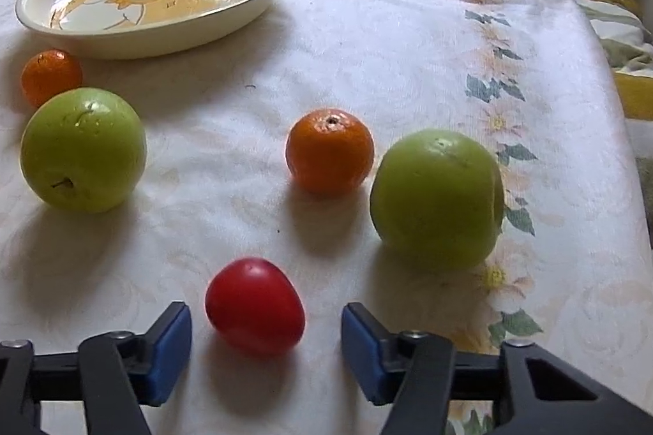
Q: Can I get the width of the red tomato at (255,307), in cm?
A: ~2.8 centimetres
